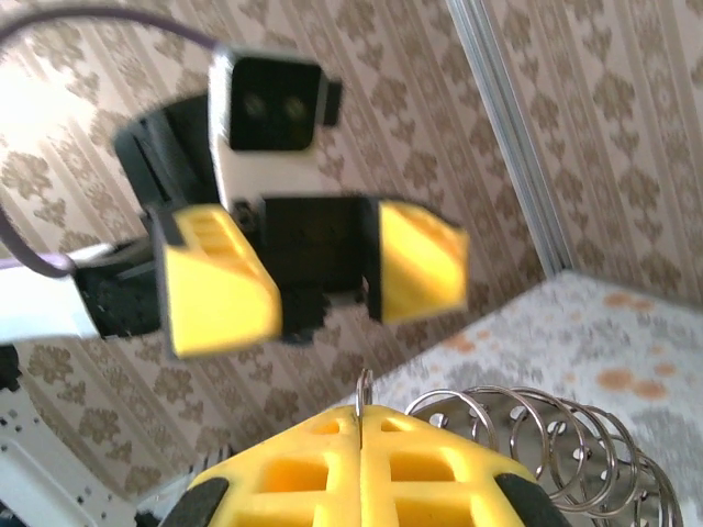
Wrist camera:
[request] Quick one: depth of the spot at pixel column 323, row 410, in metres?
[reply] 0.825 m.
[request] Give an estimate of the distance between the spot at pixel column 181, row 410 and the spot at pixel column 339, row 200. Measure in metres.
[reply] 0.697 m.
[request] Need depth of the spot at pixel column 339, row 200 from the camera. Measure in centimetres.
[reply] 20.8 cm.
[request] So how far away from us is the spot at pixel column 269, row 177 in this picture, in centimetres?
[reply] 20.0 cm.
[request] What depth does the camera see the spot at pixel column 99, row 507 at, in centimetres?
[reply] 42.4 cm.
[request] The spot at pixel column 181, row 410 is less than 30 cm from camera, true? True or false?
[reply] False.
